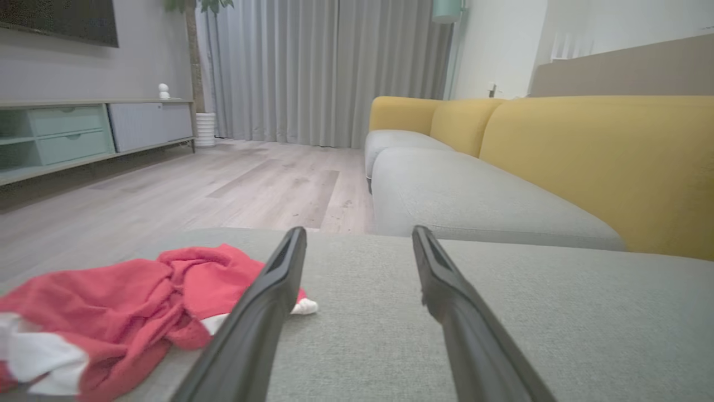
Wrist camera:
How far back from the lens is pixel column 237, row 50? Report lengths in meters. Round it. 3.25 meters
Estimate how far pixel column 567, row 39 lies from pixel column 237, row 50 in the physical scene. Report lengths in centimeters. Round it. 332 centimeters
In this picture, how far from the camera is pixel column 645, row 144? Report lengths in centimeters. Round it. 64 centimeters
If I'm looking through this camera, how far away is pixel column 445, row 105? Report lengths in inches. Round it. 90 inches
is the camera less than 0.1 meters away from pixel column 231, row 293 no
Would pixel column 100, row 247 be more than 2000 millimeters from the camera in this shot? no
